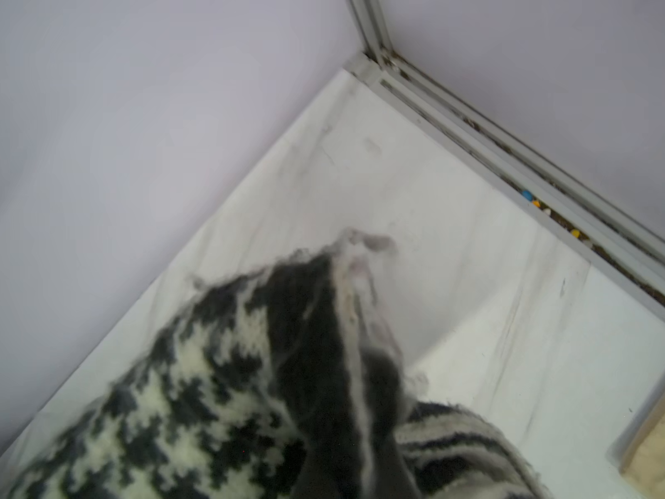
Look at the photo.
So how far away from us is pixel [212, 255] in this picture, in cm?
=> ~45.3 centimetres.
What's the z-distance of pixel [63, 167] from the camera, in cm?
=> ~34.6 centimetres.
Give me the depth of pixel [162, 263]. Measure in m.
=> ~0.499 metres.
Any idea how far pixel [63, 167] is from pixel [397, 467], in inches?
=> ~17.8 inches.
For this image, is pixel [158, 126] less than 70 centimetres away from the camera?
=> Yes.
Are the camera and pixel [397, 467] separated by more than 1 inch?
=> Yes.
